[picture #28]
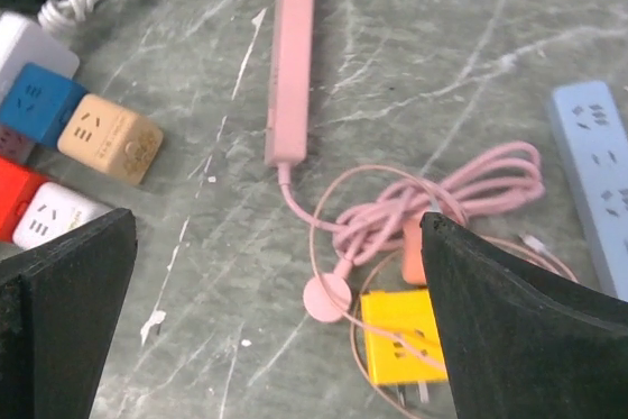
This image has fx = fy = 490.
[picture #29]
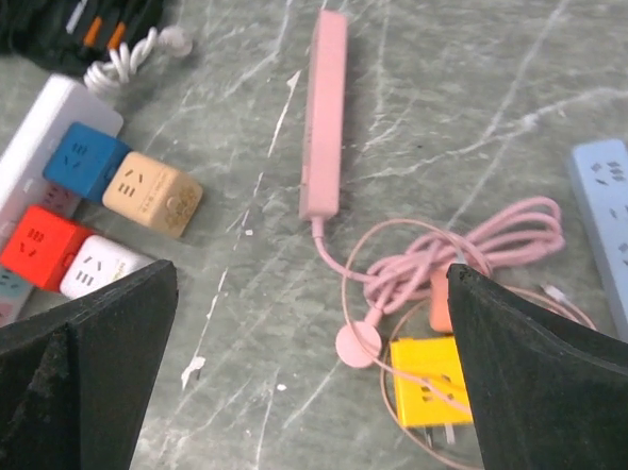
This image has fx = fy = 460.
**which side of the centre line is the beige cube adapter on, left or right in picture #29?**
left

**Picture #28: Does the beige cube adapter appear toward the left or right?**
left

